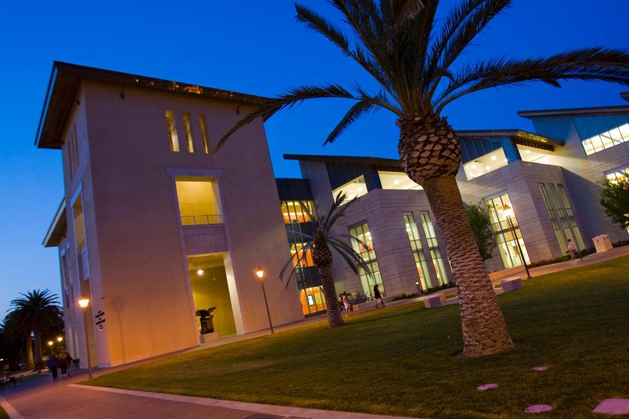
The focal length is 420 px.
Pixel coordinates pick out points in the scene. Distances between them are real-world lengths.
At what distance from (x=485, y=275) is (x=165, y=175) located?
2532 cm

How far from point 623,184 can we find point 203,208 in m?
34.2

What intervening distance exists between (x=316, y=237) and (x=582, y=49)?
14.8m

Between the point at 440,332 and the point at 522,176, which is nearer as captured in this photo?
the point at 440,332

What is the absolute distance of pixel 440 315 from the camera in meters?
15.4

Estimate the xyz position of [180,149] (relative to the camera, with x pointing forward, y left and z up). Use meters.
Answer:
(30.28, 9.70, 4.33)

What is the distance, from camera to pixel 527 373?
571 cm

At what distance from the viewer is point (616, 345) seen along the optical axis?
244 inches

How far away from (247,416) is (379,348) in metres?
5.56

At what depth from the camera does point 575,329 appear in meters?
7.99

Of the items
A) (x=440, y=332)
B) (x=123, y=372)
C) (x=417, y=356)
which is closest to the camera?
(x=417, y=356)

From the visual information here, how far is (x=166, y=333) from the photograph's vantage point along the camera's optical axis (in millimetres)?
25859

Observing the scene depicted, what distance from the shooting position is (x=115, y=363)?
78.3 feet

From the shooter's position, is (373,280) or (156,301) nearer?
(156,301)

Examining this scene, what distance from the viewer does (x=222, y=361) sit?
16000mm

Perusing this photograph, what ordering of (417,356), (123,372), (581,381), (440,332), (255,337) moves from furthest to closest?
(255,337) > (123,372) > (440,332) > (417,356) > (581,381)

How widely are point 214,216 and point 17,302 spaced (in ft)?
143

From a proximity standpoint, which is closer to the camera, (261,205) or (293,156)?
(261,205)

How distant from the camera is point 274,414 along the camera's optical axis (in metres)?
6.07

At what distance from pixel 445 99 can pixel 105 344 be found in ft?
78.3

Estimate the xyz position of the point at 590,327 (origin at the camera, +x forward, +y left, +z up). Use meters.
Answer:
(7.92, -5.25, -2.24)

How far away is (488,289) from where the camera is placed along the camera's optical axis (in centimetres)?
781

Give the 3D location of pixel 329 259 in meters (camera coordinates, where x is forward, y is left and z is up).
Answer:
(20.66, -0.75, -2.50)
